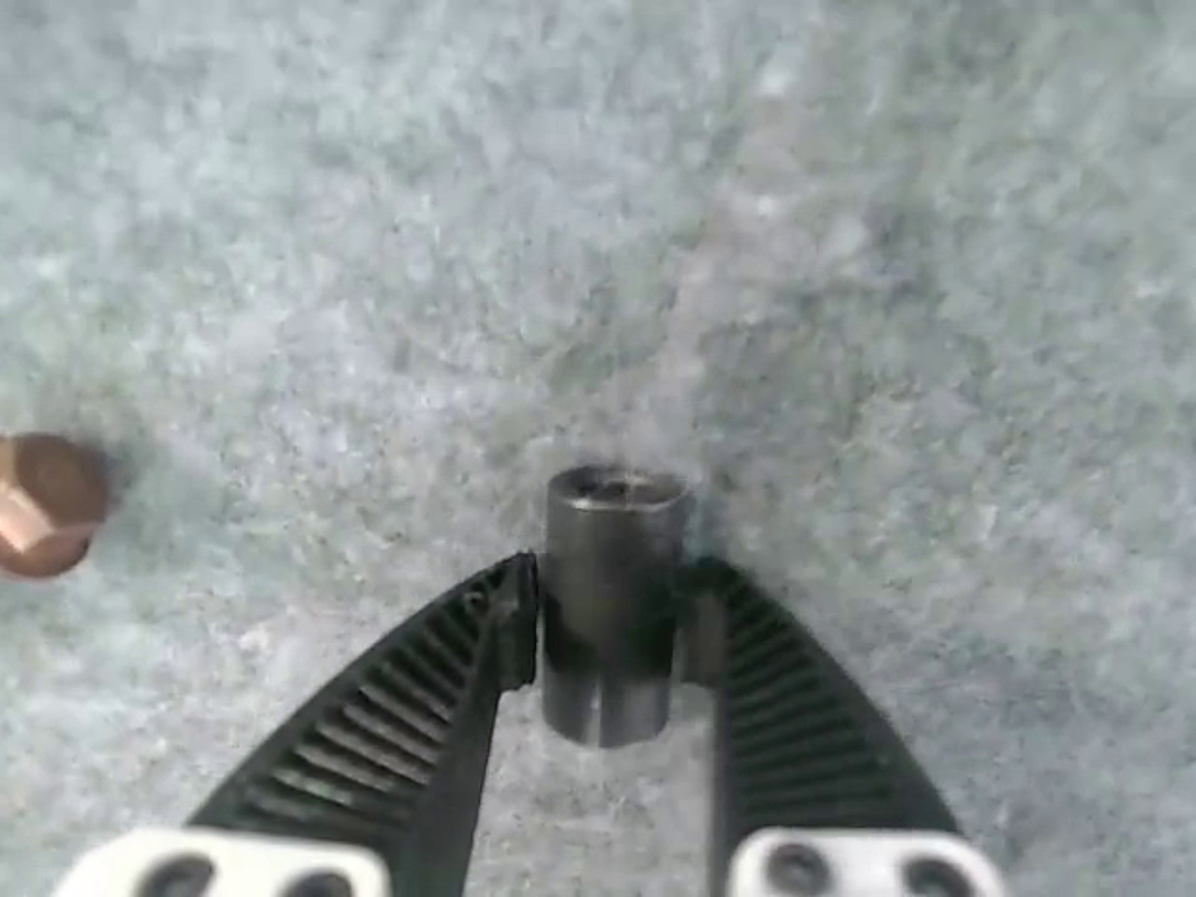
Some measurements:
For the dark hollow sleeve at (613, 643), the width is 0.02 m.
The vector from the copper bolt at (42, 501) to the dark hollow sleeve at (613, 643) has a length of 0.07 m.
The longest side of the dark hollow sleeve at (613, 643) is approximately 0.04 m.
